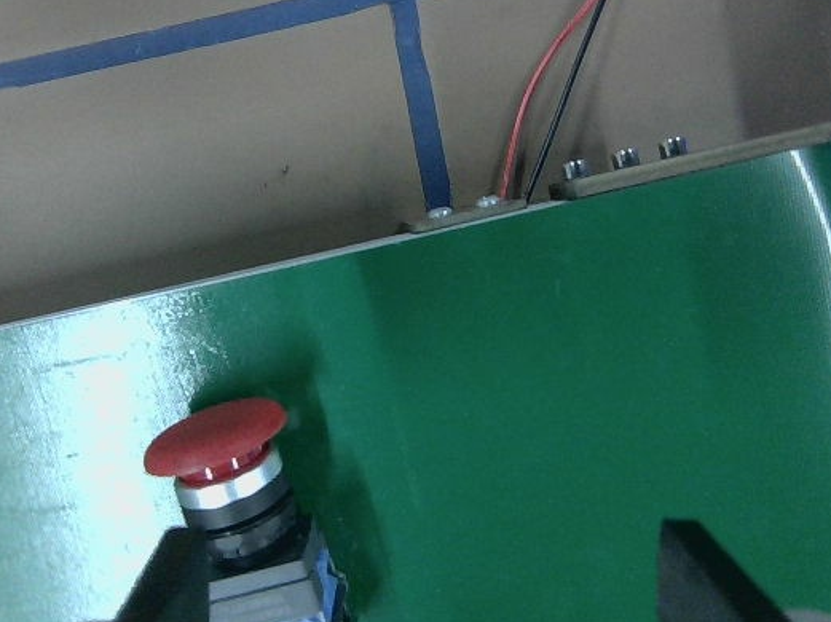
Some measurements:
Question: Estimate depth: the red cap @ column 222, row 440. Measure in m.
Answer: 0.201 m.

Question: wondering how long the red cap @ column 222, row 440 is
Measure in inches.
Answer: 1.6 in.

